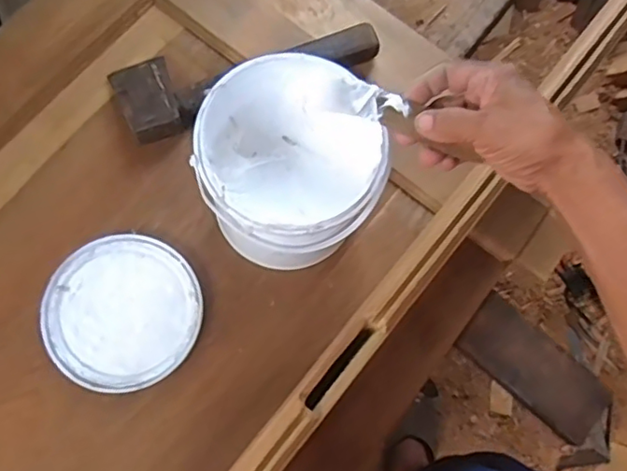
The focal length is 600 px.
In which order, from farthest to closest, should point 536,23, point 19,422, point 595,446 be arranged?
point 536,23 > point 595,446 > point 19,422

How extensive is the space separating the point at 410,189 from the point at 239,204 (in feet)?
0.814

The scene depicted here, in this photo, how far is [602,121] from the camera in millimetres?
1462

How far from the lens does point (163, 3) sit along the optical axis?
0.795m

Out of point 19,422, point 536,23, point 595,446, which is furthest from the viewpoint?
point 536,23

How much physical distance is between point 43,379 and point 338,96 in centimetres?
46.6

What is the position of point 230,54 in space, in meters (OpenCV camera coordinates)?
(-0.109, -0.238, 0.790)

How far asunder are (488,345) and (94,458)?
476mm

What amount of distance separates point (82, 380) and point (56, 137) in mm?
297

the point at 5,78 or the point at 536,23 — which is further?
the point at 536,23

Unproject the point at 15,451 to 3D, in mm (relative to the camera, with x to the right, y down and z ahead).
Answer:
(-318, 230, 649)

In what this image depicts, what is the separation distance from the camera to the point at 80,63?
2.513 feet

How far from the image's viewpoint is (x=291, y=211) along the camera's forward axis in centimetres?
62.6

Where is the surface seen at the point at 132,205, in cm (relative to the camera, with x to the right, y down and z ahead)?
(-21.9, -3.7, 73.0)

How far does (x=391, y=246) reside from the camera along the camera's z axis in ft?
2.433

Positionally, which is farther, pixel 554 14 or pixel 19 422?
pixel 554 14

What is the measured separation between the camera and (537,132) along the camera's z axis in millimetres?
423

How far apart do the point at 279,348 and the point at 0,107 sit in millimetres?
450

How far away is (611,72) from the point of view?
1523 mm

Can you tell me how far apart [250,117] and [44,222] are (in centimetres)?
28.6

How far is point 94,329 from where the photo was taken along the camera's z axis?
68.7 centimetres

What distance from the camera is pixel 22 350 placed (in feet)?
2.223

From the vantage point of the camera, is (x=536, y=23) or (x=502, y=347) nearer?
(x=502, y=347)
